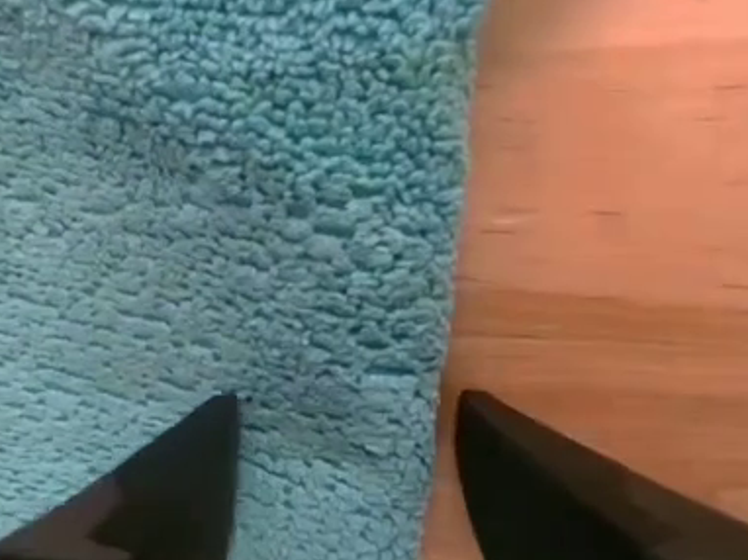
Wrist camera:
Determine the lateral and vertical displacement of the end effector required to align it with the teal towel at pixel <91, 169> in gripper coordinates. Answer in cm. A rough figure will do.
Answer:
left 5 centimetres, up 4 centimetres
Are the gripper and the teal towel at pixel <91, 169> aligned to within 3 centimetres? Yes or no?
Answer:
no
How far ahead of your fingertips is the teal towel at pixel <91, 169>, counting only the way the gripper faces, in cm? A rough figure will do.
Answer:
~2 centimetres
